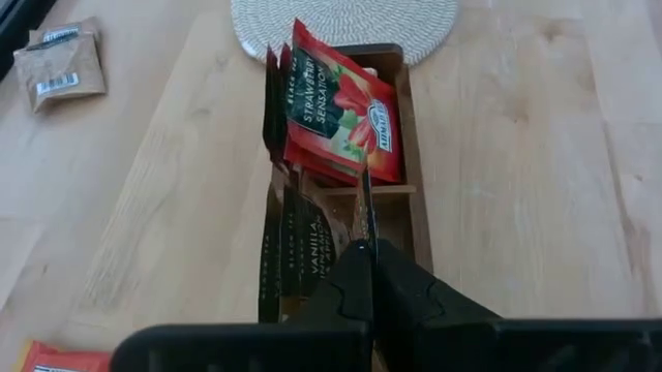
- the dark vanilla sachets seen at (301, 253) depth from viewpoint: 5.2 in.
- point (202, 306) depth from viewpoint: 7.9 in.
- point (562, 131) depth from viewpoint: 8.8 in.
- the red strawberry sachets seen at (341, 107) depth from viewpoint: 6.3 in.
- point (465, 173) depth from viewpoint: 8.6 in.
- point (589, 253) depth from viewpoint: 7.5 in.
